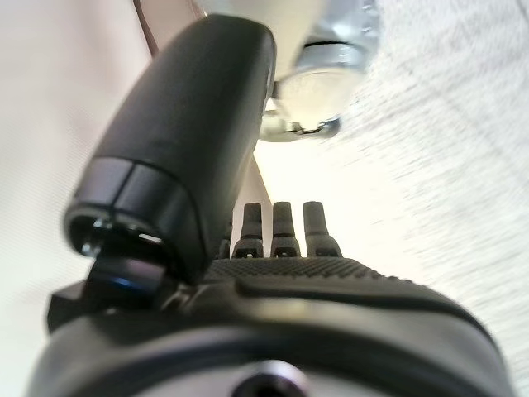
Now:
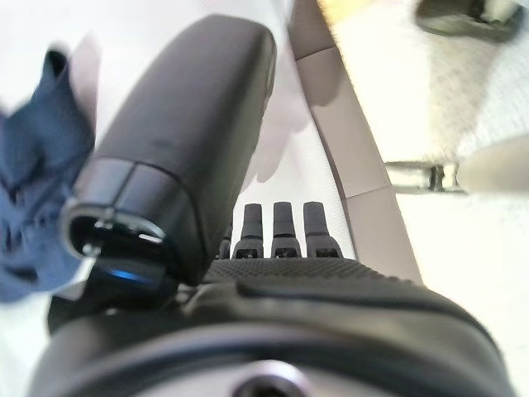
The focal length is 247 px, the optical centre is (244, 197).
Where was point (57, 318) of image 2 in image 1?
on the gripper
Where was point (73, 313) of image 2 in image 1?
on the gripper
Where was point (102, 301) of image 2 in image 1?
on the gripper
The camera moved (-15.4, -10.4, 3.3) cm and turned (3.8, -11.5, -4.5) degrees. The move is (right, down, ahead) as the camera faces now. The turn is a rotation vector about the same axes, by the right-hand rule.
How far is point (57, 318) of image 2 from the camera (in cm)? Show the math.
Match in image 1: it moves with the camera, so can't triangulate
Depth by eye ≈ 5.2 cm
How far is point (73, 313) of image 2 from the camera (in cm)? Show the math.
Match in image 1: it moves with the camera, so can't triangulate
Depth by eye ≈ 5.1 cm
